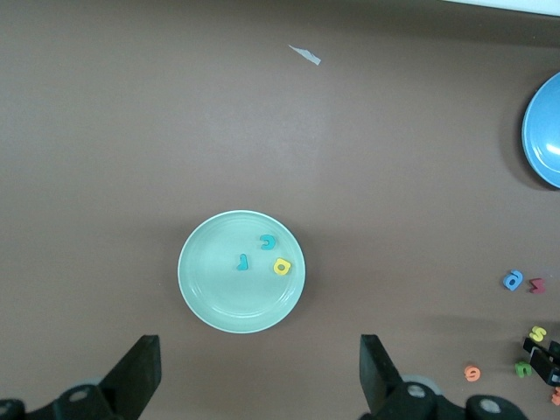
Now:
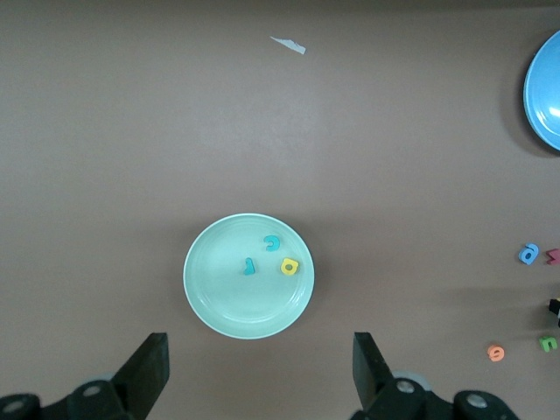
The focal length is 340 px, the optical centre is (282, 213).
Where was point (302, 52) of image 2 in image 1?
[316, 63]
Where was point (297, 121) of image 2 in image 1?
[305, 128]
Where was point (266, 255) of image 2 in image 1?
[260, 253]
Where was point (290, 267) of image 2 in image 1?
[283, 267]
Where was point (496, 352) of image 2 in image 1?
[472, 372]
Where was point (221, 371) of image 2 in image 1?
[204, 362]
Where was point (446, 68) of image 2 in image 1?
[452, 94]
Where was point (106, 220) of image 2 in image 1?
[109, 203]
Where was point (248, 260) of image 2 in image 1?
[242, 256]
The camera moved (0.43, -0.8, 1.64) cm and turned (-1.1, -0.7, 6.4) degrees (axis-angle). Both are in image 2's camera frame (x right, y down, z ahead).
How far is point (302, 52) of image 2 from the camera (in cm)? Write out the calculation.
In image 1: (316, 63)
Lens distortion: small
Corrected for the turn = (316, 63) rotated by (1.1, 0.7, -6.4) degrees = (303, 52)
Parallax in x = 303 - 302 = 1 px, too small to triangulate
Estimated depth ~ 49.9 cm
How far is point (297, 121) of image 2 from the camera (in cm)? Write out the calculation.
In image 1: (305, 128)
Lens distortion: small
Corrected for the turn = (305, 128) rotated by (1.1, 0.7, -6.4) degrees = (299, 119)
Parallax in x = 299 - 297 = 2 px, too small to triangulate
Estimated depth ~ 51.2 cm
